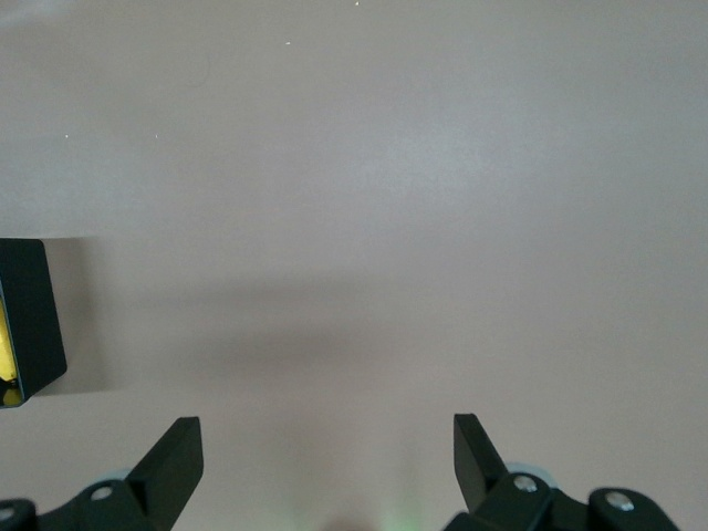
(1) How far is it from the spot at <462, 278> over to the spot at <590, 412>, in cm? Roughly is fine.
Solution: 30 cm
(2) distance the spot at <382, 371> and the spot at <401, 445>
(Unit: cm) Roughly is fine.
Solution: 13 cm
(3) How far off is the spot at <668, 263> from whoever took this picture, in cm? Roughly is fine.
Solution: 64 cm
(4) Less than 100 cm from the camera: is that where the spot at <382, 371> is? Write 1 for yes and 0 for no.
Solution: 1
(5) The spot at <195, 405> is how far from the spot at <668, 263>, in cm? Roughly is fine.
Solution: 77 cm
